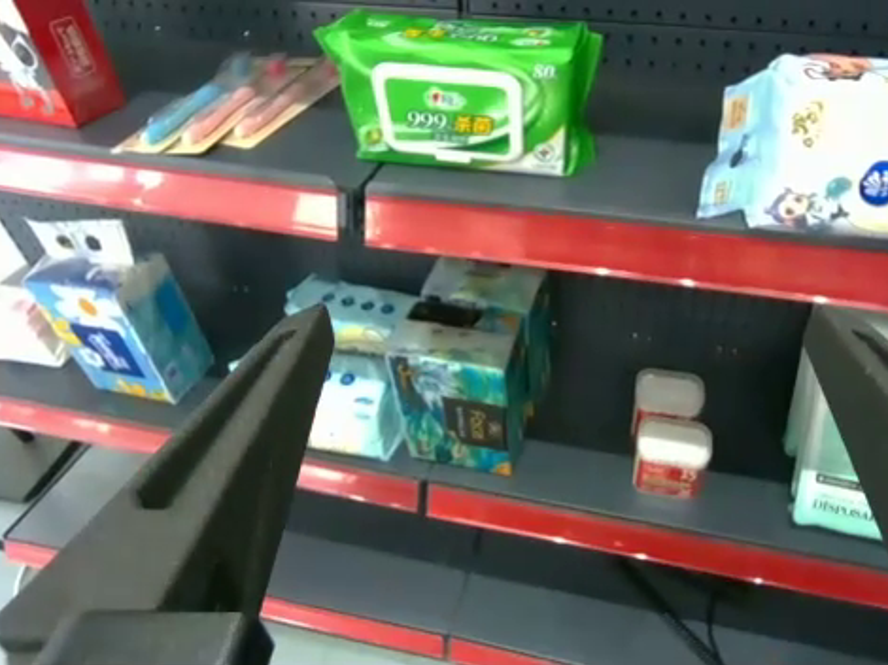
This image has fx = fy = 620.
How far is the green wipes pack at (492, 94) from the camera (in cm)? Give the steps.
True size: about 18.5 cm
Edges: (343, 85), (586, 100)
Apparent size = sqrt((586 - 343)^2 + (100 - 85)^2) = 243 px
Depth = focal length * true size / apparent size = 620 * 18.5 / 243 = 47.2 cm
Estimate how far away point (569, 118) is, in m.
0.46
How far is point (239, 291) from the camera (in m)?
0.94
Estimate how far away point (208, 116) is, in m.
0.54
